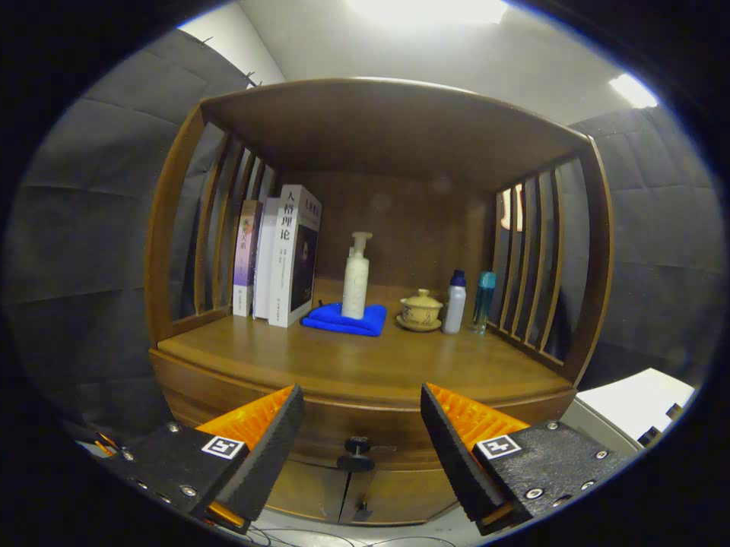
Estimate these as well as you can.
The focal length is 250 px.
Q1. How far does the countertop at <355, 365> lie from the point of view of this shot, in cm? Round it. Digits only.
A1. 28

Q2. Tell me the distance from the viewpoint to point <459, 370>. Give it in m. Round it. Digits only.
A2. 0.28

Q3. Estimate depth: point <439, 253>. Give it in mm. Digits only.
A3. 548

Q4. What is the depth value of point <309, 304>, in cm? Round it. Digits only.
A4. 52

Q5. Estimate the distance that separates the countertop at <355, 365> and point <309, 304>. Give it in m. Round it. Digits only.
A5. 0.26

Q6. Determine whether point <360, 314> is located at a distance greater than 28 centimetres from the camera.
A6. Yes

